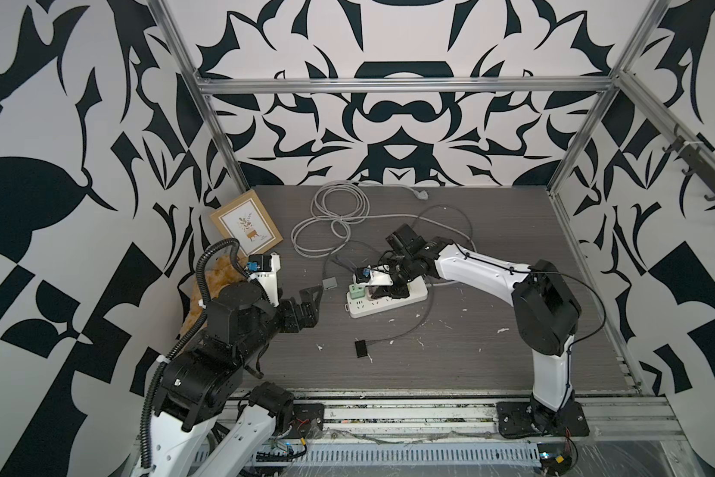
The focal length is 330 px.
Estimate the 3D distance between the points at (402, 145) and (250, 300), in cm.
80.8
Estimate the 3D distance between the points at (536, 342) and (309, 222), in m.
0.794
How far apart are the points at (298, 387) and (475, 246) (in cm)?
65.6
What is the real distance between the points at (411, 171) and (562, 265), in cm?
75.5
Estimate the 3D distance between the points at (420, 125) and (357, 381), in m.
0.782
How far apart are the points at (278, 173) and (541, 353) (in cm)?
102.3
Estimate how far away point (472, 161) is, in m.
1.184
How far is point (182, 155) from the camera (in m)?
0.906
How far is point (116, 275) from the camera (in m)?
0.674
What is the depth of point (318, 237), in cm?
108.7
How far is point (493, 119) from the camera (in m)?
1.060
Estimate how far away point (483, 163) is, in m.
1.189
